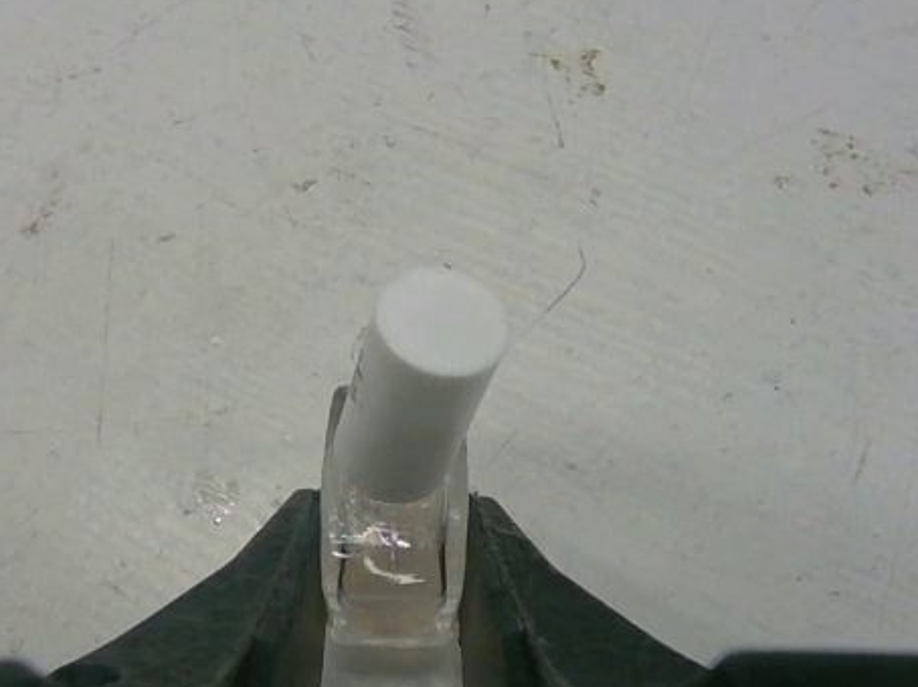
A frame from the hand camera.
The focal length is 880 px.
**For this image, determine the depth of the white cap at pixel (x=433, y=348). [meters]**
0.095 m.

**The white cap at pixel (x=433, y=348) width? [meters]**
0.015 m.

